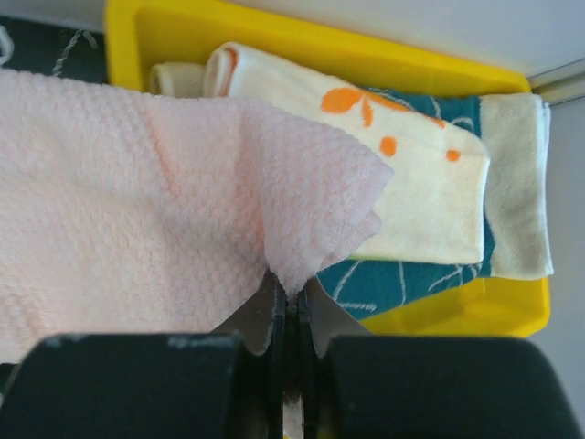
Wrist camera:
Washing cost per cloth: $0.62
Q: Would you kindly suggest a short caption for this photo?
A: Robot gripper handling cloth beside a bin
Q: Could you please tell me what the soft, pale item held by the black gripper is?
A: It looks like a piece of cloth, perhaps a towel.
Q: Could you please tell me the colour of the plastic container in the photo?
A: Bright yellow
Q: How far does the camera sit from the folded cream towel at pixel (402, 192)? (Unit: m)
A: About 0.277 metres from the camera.
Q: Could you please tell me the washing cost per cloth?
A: The washing cost is $0.62 per cloth.
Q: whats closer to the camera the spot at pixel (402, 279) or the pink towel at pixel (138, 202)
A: The closer one is the pink towel.
